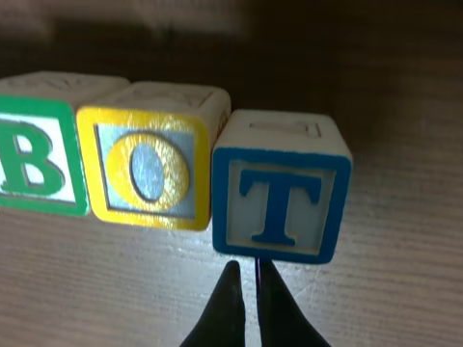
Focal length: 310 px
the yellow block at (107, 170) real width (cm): 2.9
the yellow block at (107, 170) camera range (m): 0.072
